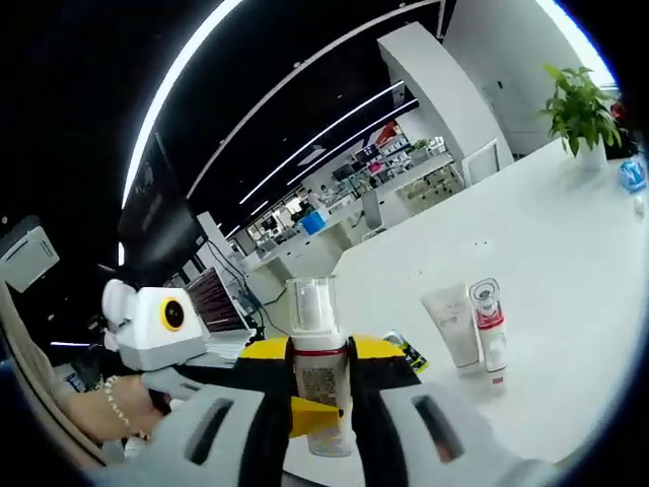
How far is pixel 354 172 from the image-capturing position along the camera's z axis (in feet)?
16.471

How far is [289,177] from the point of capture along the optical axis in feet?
17.141

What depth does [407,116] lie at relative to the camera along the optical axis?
478.5 centimetres

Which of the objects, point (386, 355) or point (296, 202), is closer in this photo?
point (386, 355)

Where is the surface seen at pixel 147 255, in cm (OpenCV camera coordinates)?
(-62.6, 4.2, 57.7)

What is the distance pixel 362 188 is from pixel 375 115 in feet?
6.806

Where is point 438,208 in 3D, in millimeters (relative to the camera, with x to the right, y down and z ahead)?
(588, -177, 951)

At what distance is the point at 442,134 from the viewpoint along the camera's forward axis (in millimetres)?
2259

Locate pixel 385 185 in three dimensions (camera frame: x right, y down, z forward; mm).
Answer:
(961, -877, 3021)

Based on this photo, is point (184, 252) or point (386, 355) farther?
point (184, 252)

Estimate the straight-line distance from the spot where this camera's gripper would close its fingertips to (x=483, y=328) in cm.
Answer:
19.8

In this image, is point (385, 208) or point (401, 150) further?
point (401, 150)

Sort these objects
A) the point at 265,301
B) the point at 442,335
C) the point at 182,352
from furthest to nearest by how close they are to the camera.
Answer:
the point at 265,301, the point at 442,335, the point at 182,352

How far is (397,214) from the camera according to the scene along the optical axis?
2336 millimetres

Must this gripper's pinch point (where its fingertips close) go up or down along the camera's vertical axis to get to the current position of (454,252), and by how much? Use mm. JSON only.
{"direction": "up", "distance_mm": 29}

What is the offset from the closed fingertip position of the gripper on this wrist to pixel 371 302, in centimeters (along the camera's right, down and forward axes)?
(14.4, 13.0, 50.8)

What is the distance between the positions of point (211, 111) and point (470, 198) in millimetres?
2737

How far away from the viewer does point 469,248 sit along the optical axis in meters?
0.528

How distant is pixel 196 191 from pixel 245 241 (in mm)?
2032

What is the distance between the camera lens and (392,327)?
1.557 feet

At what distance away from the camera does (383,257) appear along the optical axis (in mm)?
885

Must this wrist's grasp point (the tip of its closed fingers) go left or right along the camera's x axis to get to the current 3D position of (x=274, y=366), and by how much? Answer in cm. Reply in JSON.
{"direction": "left", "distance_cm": 3.1}

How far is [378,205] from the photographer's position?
80.21 inches

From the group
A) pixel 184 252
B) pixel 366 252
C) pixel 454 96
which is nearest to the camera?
pixel 184 252

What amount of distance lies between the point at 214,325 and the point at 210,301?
12.0 cm

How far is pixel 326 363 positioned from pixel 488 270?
0.499 meters

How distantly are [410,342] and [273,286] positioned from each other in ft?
11.834
